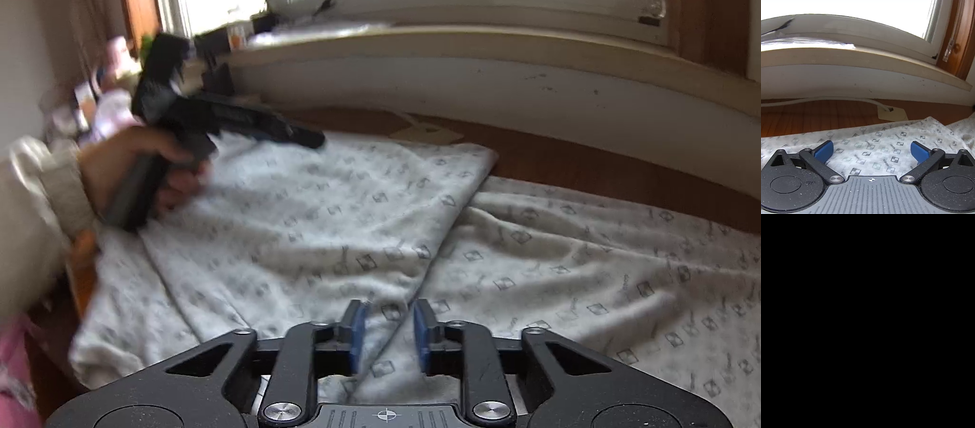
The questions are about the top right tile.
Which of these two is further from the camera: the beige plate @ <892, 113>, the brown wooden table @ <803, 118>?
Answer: the beige plate
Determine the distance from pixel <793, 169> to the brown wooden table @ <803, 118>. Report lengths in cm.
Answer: 13.9 cm
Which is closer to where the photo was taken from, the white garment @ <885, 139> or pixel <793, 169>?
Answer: pixel <793, 169>
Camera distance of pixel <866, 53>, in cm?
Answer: 18.5 cm
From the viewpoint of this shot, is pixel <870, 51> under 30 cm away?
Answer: yep
